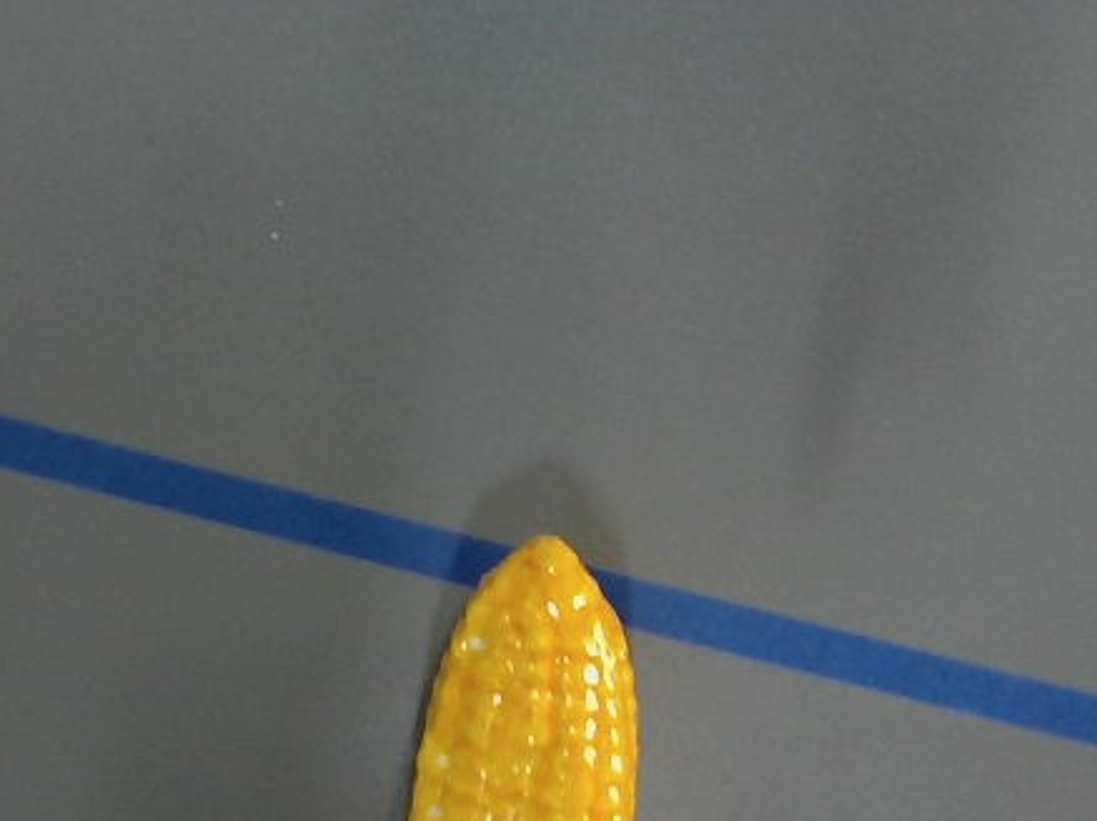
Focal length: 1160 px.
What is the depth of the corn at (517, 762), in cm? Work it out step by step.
Actual size ≈ 3.8 cm
Edges: (419, 750), (635, 777)
Size in the image = √((635 - 419)² + (777 - 750)²) = 218 px
Depth = focal length · actual size / size in the image = 1160 · 3.8 / 218 = 20.2 cm
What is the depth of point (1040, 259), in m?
0.22
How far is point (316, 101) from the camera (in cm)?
21.7
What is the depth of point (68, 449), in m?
0.22
